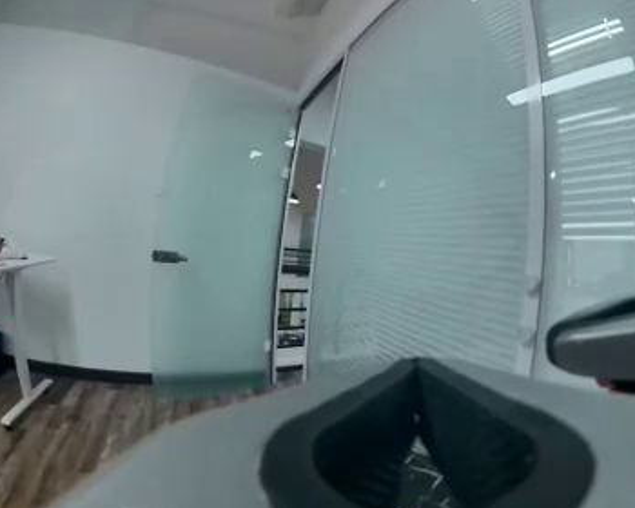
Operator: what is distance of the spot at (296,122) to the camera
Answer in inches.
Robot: 83.8 inches
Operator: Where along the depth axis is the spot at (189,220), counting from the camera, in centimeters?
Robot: 187.4 centimeters
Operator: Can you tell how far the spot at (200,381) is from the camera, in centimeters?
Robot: 196.7 centimeters
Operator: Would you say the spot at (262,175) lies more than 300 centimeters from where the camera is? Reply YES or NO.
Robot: NO
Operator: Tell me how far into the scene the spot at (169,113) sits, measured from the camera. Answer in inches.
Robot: 70.1 inches
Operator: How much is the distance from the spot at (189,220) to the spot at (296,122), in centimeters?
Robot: 110.0 centimeters
